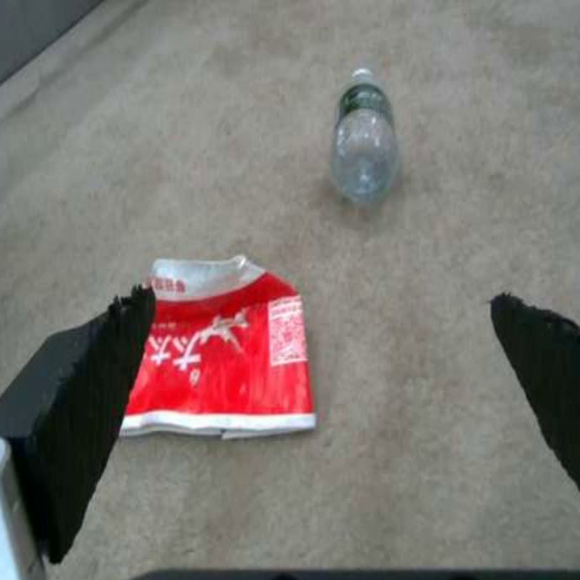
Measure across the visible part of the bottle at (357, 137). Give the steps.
Physical size ≈ 5.1 cm
Edge pixels: (332, 137), (395, 137)
Size in pixels = 395 - 332 = 63 px
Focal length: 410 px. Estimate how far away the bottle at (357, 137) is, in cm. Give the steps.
Depth = focal length · physical size / size in pixels = 410 · 5.1 / 63 = 33.2 cm
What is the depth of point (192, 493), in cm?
26.4
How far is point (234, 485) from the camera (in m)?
0.261
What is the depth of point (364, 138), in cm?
32.8
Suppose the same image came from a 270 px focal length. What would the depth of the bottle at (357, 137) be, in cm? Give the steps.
Depth = focal length · physical size / size in pixels = 270 · 5.1 / 63 = 21.9 cm
